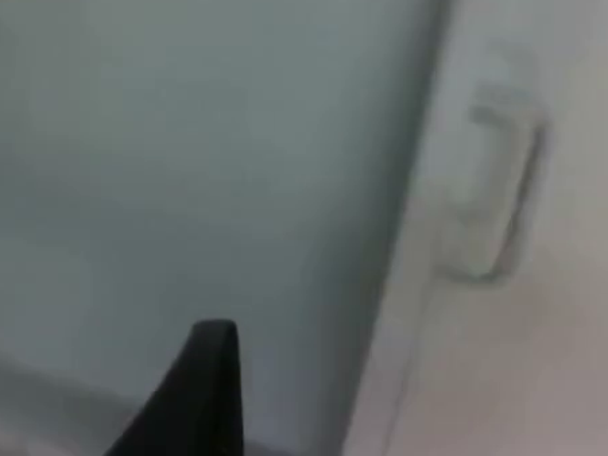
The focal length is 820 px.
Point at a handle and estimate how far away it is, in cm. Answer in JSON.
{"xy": [492, 225], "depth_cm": 29.9}
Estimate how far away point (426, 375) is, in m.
0.306
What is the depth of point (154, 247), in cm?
33.8
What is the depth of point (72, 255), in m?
0.350
